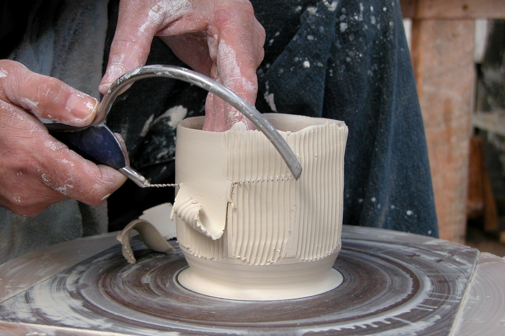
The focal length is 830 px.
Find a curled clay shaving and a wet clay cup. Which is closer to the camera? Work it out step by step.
Curled clay shaving: pixel (146, 237), depth: about 57.5 cm
Wet clay cup: pixel (260, 210), depth: about 48.6 cm
Compare the depths: 48.6 < 57.5
Closer: wet clay cup
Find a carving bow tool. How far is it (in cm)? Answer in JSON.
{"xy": [111, 147], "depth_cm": 51.9}
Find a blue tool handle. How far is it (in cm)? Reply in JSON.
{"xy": [94, 144], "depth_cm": 52.3}
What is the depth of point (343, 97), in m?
0.75
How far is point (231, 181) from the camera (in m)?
0.49
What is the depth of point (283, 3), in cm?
73.3
